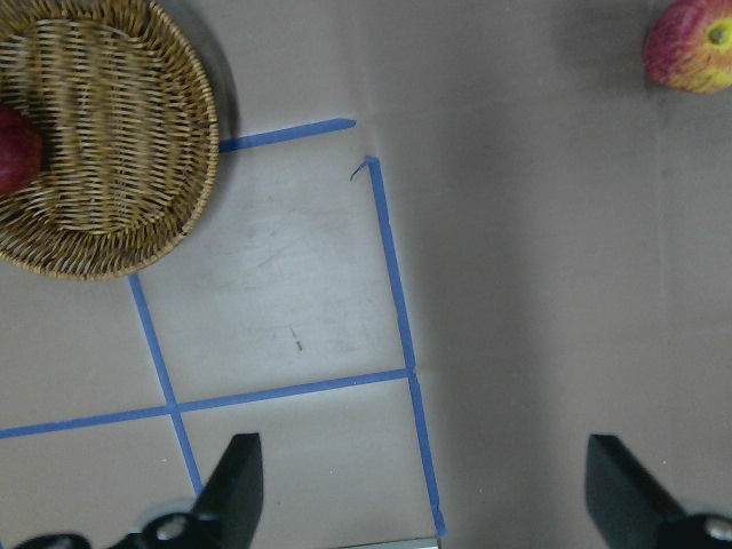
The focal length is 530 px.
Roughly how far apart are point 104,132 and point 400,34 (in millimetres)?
260

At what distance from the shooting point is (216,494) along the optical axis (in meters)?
0.12

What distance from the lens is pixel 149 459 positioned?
52.9 centimetres

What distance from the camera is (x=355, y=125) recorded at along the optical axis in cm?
44.9

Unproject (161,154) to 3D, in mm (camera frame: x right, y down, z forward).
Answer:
(-178, -101, 449)

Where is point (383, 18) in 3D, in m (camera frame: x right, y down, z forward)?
(0.010, -0.206, 0.429)

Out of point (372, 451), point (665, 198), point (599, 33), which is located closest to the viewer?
point (599, 33)

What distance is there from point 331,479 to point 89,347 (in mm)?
268

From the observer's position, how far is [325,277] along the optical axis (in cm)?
48.2

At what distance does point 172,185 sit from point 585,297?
382 millimetres

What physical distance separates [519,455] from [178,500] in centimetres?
34.5

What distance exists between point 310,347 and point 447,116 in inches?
9.54

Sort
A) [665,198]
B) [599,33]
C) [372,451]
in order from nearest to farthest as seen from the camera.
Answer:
[599,33], [665,198], [372,451]

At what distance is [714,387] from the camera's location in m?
0.51

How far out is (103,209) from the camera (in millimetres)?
462

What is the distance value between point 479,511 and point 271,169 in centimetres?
39.8

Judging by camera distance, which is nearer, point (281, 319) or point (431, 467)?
point (281, 319)

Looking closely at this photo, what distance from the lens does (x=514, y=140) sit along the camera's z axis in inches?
17.79

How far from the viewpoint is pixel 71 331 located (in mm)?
497

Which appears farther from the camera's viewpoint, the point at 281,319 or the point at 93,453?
the point at 93,453

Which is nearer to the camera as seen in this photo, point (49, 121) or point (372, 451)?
point (49, 121)

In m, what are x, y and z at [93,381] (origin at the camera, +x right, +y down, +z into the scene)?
(-0.268, 0.104, 0.509)

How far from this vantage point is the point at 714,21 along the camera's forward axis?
14.58 inches
